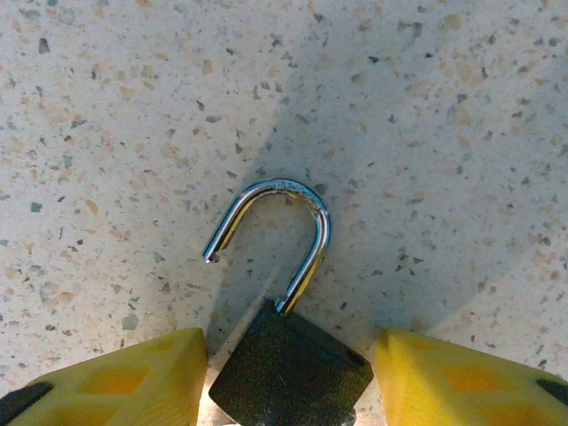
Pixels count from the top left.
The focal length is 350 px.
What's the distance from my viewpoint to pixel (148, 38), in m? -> 0.084
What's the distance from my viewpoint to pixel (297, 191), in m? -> 0.086
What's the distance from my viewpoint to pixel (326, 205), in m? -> 0.089
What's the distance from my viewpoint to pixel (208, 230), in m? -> 0.090
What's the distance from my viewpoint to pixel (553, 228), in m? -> 0.088
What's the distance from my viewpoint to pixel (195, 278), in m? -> 0.092
